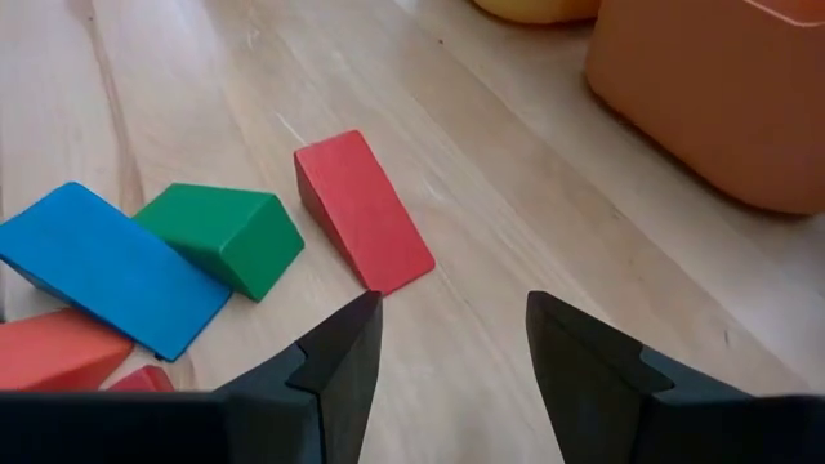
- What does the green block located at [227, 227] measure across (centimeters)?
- about 3.0 centimeters
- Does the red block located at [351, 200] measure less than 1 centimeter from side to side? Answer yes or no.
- no
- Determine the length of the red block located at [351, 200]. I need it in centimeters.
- about 6.4 centimeters
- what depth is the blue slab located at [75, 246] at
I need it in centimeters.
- about 12.9 centimeters
